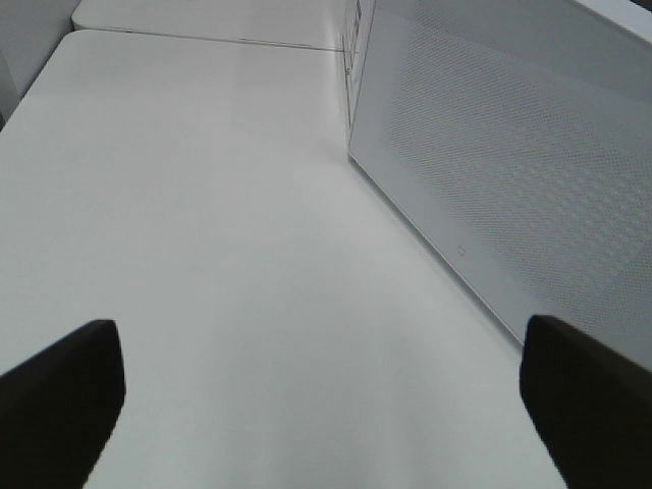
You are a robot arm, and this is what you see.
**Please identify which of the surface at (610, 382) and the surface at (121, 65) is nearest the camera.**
surface at (610, 382)

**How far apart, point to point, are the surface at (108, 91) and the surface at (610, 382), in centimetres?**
64.0

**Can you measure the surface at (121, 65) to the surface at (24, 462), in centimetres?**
65.9

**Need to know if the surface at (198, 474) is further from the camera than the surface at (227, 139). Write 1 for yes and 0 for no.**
0

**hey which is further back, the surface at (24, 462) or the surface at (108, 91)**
surface at (108, 91)

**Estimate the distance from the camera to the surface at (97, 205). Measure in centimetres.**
48.6

